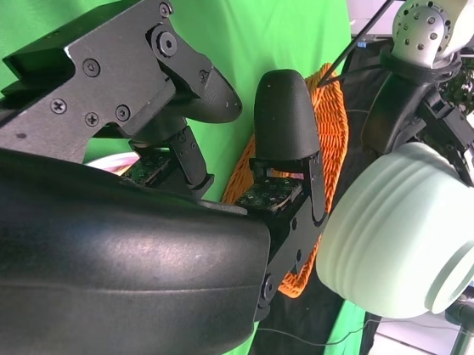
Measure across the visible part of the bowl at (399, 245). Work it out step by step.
Physical size ≈ 15.7 cm
Opposite edges: (354, 302), (457, 177)
Size in pixels = √((457 − 354)² + (302 − 177)²) = 162 px
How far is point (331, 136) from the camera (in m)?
0.56
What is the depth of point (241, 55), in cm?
39.6
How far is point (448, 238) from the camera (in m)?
0.29
